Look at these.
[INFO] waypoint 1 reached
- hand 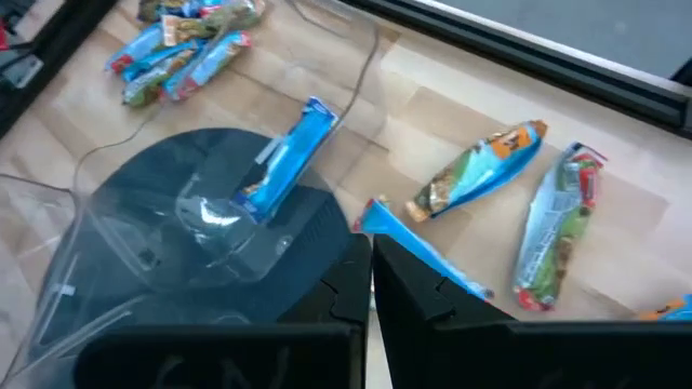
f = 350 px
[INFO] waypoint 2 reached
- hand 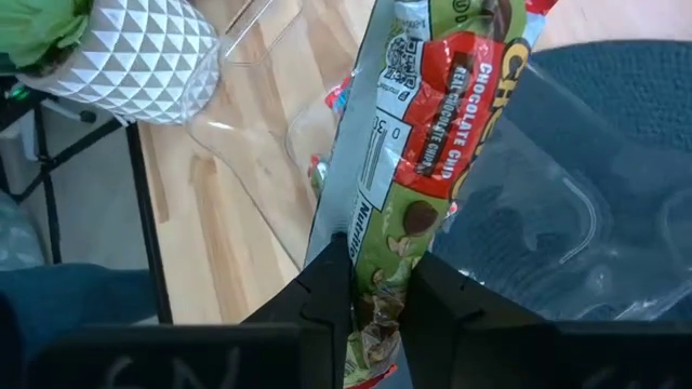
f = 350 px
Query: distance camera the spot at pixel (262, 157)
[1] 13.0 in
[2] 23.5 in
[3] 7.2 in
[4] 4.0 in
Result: [1] 13.0 in
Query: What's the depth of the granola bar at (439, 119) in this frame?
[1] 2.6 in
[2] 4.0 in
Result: [1] 2.6 in
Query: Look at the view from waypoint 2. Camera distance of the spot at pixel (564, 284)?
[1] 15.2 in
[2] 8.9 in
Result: [2] 8.9 in
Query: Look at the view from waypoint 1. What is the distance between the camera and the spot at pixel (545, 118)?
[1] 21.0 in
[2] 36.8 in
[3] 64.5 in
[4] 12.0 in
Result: [4] 12.0 in
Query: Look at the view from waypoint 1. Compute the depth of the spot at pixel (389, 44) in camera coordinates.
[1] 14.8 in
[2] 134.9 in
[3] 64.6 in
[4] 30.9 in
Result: [1] 14.8 in
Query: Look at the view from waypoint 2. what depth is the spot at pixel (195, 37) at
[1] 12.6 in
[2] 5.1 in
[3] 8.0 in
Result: [1] 12.6 in
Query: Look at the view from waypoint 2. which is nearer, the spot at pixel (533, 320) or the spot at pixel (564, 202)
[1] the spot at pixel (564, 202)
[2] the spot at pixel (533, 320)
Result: [2] the spot at pixel (533, 320)
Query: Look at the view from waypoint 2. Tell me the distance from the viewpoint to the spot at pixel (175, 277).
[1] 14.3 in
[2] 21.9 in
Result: [1] 14.3 in
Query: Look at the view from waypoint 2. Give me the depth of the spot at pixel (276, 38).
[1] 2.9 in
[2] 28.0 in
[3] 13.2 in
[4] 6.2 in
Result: [3] 13.2 in
